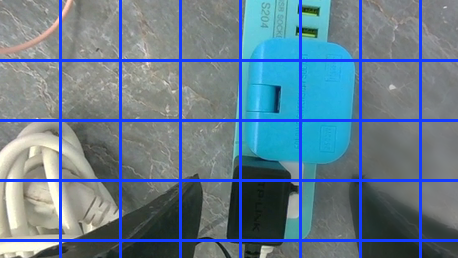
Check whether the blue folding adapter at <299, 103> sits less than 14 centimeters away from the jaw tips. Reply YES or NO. YES
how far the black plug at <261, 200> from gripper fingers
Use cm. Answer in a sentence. That's about 1.5 centimeters.
